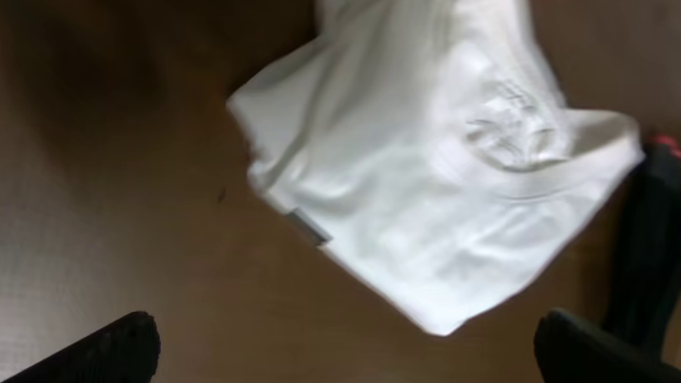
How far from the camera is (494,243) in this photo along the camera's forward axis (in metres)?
0.232

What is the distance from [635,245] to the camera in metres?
0.443

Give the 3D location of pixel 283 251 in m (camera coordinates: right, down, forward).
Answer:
(-0.030, 0.031, 0.212)

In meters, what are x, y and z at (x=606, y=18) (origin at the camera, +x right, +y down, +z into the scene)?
(0.239, -0.155, 0.354)

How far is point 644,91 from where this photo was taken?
16.66 inches

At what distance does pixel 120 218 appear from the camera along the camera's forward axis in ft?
0.546

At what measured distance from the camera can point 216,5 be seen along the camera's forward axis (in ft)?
0.564

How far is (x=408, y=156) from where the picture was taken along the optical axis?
0.656ft

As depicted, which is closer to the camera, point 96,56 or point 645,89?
point 96,56

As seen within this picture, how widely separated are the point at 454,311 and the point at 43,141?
217 millimetres

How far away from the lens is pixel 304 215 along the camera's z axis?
0.190m

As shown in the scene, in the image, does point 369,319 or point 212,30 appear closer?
point 212,30

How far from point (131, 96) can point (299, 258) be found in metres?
0.112

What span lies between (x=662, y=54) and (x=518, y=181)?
355 mm

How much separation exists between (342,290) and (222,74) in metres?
0.136

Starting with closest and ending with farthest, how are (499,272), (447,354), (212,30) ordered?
(212,30) < (499,272) < (447,354)

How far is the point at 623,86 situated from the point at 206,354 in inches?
17.28

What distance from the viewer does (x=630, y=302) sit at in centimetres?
46.0

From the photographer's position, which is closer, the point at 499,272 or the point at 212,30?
the point at 212,30

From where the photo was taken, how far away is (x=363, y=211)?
199mm

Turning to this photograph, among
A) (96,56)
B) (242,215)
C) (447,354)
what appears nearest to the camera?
(96,56)

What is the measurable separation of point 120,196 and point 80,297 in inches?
1.71

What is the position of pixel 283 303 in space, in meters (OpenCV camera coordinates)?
(-0.030, 0.060, 0.218)
